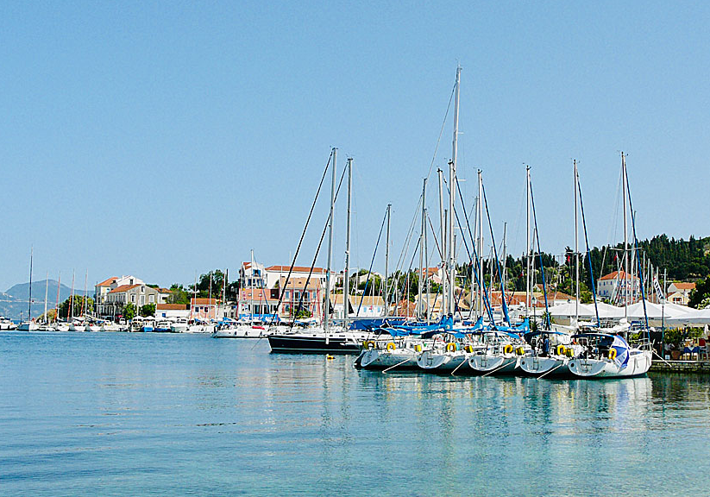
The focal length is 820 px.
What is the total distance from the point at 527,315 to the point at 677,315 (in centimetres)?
1271

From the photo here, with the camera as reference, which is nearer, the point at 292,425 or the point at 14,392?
the point at 292,425

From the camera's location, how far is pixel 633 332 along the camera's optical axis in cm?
5084

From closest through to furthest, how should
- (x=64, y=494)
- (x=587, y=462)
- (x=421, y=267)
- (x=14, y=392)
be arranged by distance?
1. (x=64, y=494)
2. (x=587, y=462)
3. (x=14, y=392)
4. (x=421, y=267)

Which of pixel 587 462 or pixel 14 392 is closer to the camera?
pixel 587 462

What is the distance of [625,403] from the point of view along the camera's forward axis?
32.8 metres

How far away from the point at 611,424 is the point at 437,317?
50.9 metres

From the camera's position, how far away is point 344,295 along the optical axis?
6819 cm

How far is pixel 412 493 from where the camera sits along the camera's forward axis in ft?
57.0

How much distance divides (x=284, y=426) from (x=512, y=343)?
87.9 ft

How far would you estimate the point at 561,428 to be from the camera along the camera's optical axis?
1039 inches

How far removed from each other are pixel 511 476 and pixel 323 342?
50265 millimetres

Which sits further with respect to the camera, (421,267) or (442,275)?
(421,267)

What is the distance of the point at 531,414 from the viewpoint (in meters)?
29.6

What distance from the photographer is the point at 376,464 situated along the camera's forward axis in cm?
2021

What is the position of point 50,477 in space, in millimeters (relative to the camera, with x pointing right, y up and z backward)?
(-6828, -5137, -18336)

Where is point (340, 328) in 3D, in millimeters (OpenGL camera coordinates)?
(-1366, -7442, -76185)

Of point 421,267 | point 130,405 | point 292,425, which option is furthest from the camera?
point 421,267

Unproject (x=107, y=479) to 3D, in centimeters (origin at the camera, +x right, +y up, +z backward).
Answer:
(-555, -518, -1833)

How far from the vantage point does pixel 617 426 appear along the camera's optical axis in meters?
26.8

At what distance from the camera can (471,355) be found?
1809 inches

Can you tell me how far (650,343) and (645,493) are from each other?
30981 mm

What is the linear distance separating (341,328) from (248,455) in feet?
181
